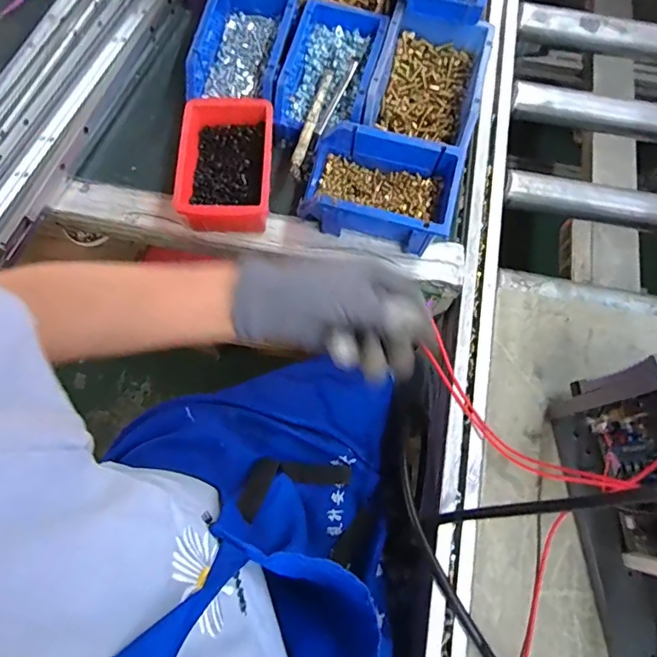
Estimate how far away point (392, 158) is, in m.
0.50
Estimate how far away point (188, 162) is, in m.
0.52
